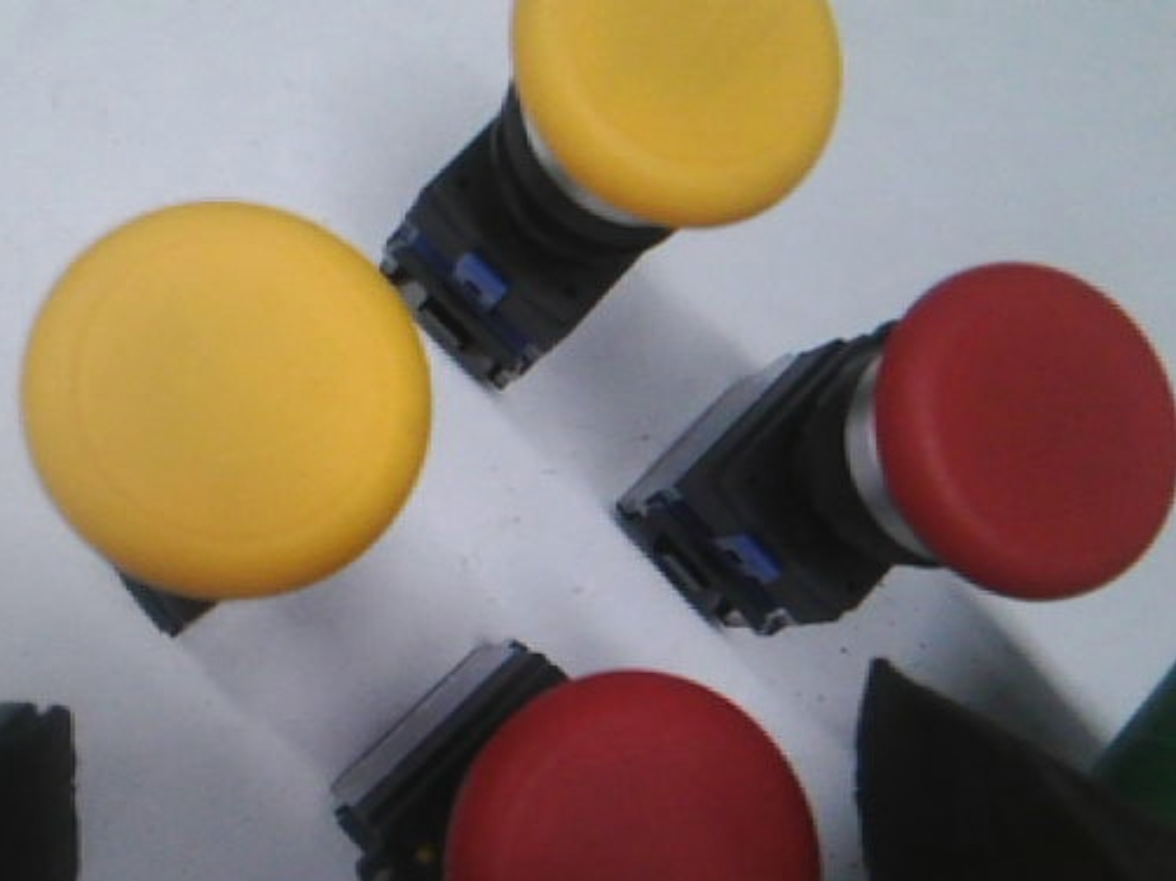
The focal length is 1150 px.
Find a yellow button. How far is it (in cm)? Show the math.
Location: (226, 399)
Endpoints: (24, 400), (429, 400)
Span in the image = 429 − 24 = 405 px
Real span ≈ 3.7 cm
Depth = focal length × real span ÷ span in the image = 1150 × 3.7 ÷ 405 = 10.5 cm
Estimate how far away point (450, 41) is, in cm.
20.3
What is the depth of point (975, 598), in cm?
21.3
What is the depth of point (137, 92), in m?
0.187
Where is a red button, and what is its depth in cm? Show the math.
Location: (633, 854)
Endpoints: (446, 877), (818, 877)
Span in the image = 818 − 446 = 372 px
Real span ≈ 3.7 cm
Depth = focal length × real span ÷ span in the image = 1150 × 3.7 ÷ 372 = 11.4 cm
